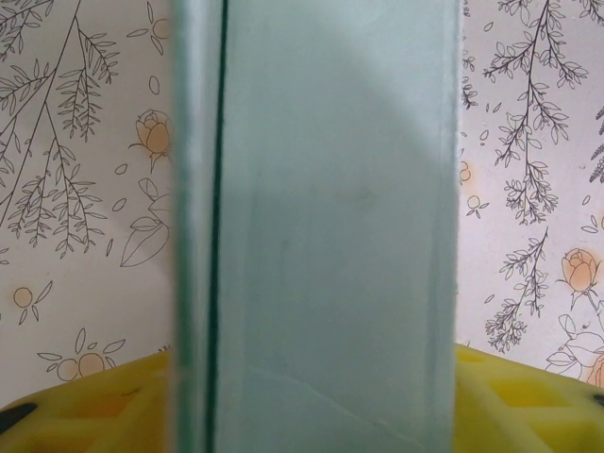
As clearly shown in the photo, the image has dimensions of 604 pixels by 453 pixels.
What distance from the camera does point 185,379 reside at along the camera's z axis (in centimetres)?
7.8

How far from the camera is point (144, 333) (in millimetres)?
159

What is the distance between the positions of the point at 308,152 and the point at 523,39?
16.3 centimetres

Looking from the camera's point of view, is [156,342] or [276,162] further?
[156,342]

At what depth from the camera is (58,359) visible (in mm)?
157

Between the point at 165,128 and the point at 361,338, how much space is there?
5.42 inches

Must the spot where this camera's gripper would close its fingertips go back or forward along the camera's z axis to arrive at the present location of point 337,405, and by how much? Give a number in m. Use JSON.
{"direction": "back", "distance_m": 0.034}

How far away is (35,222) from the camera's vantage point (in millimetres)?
158

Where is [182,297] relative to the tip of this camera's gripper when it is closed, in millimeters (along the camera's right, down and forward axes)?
(-55, -4, 66)

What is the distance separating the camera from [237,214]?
0.205 ft

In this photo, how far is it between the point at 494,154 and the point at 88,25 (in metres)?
0.190

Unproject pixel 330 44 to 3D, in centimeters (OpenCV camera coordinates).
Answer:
(0.4, -3.1, 6.2)

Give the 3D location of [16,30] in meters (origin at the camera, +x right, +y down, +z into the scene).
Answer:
(-0.127, -0.086, 0.160)

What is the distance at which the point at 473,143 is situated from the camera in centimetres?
16.6

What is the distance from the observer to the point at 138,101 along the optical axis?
16.1cm

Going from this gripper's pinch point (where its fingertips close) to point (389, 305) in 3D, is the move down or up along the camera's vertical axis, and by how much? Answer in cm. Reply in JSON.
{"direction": "up", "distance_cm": 2.1}

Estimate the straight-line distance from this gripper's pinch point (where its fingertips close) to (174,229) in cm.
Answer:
9.5

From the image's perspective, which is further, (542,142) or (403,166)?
(542,142)

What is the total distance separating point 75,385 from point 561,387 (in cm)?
9.1

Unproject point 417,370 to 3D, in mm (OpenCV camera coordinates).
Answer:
(19, 24, 62)

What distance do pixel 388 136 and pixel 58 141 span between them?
15.8 cm

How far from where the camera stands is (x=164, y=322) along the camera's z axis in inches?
6.27

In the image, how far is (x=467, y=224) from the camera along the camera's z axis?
0.164 m

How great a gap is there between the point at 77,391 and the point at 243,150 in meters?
0.055
